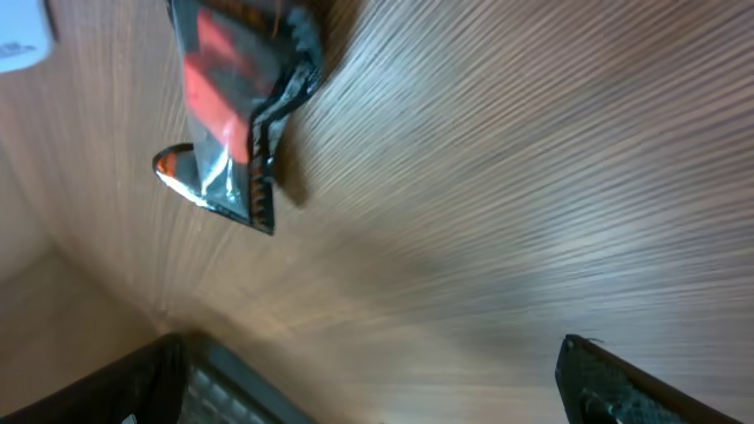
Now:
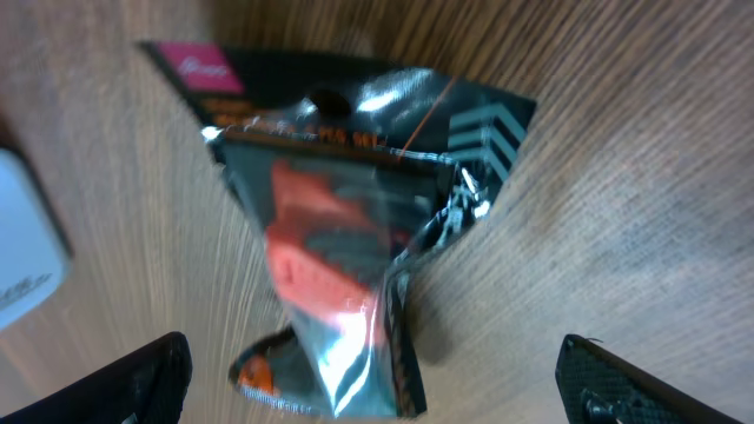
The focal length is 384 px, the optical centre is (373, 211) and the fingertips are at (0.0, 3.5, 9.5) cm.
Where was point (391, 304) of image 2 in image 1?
[258, 137]
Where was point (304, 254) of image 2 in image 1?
[206, 81]
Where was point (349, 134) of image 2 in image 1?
[244, 7]
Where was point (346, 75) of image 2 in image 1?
out of view
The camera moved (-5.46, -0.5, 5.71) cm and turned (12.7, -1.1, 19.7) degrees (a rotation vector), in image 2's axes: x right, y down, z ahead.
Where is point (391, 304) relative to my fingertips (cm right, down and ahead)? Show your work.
Match in image 1: (258, 137)
Lens distortion: small
Without the rotation = (258, 137) rotated by (-12.7, 1.1, -19.7) degrees = (263, 263)
Shift in x = 263 - 391 = -128 px
Pixels from centre = 263 - 373 = -110 px
Depth = (focal length * move right - pixels from centre * move ahead) / shift = (384 * (-5.46) - (-110) * 5.71) / (-128) = (-2096.64 - (-628.1)) / (-128) = -1468.54 / (-128) = 11.5 cm
Right of the camera = (x - centre x) * depth / focal length = (391 - 373) * 11.5 / 384 = 0.5 cm
Down from the camera = (y - centre y) * depth / focal length = (304 - 211) * 11.5 / 384 = 2.8 cm
From the fingertips = (right, down, depth) - fingertips = (0.5, 2.8, 11.5) - (0.0, 3.5, 9.5) = (0.5, -0.7, 2.0) cm
Would the fingertips close on that exact spot? no
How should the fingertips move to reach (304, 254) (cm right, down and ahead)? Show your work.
Match in image 1: (206, 81)
Lens distortion: small
Without the rotation = (206, 81) rotated by (-12.7, 1.1, -19.7) degrees = (201, 229)
Shift in x = 201 - 304 = -103 px
Pixels from centre = 201 - 373 = -172 px
Depth = (focal length * move right - pixels from centre * move ahead) / shift = (384 * (-5.46) - (-172) * 5.71) / (-103) = (-2096.64 - (-982.12)) / (-103) = -1114.52 / (-103) = 10.8 cm
Right of the camera = (x - centre x) * depth / focal length = (304 - 373) * 10.8 / 384 = -1.9 cm
Down from the camera = (y - centre y) * depth / focal length = (254 - 211) * 10.8 / 384 = 1.2 cm
From the fingertips = (right, down, depth) - fingertips = (-1.9, 1.2, 10.8) - (0.0, 3.5, 9.5) = (-1.9, -2.3, 1.3) cm
Would the fingertips close on that exact spot? no
